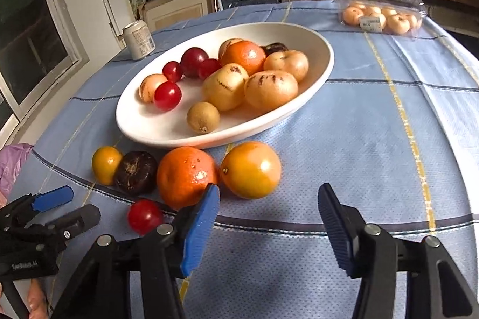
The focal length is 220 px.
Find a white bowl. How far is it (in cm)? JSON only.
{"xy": [141, 122], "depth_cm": 20.4}
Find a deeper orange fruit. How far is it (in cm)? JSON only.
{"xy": [244, 53], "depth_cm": 20.5}
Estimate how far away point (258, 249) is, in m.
0.120
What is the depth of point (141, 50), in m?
0.405
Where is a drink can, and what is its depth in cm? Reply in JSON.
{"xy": [137, 37], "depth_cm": 38.3}
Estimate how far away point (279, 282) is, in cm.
10.4
